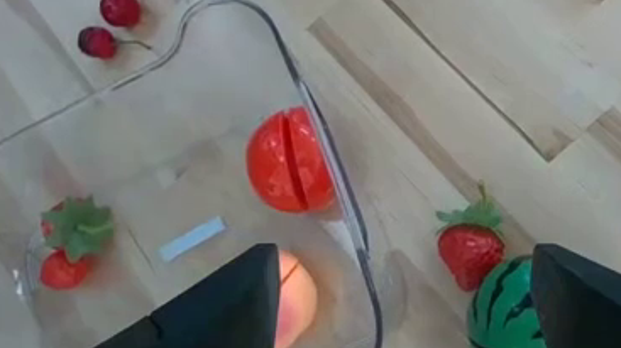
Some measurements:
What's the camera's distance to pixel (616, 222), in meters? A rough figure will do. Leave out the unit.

0.26

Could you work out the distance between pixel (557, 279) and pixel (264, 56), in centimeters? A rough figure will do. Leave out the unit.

28

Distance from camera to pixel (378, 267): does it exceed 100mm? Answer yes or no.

Yes.

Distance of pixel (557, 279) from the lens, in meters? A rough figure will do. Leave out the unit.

0.09

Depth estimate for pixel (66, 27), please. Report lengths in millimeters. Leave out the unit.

403

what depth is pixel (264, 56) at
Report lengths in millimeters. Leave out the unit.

343

